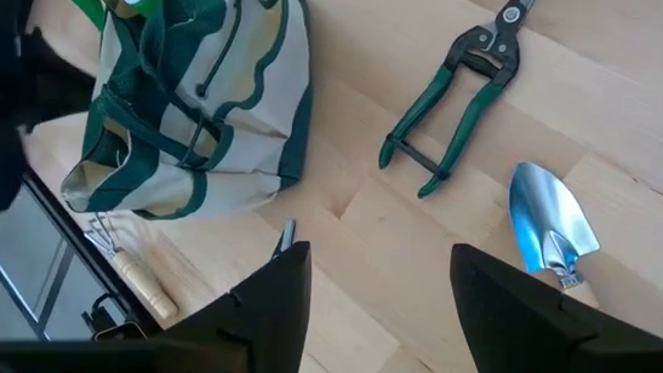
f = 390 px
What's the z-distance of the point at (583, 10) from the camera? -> ~235 mm.
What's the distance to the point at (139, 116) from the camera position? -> ~219 mm.
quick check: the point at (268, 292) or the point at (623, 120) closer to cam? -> The point at (268, 292).
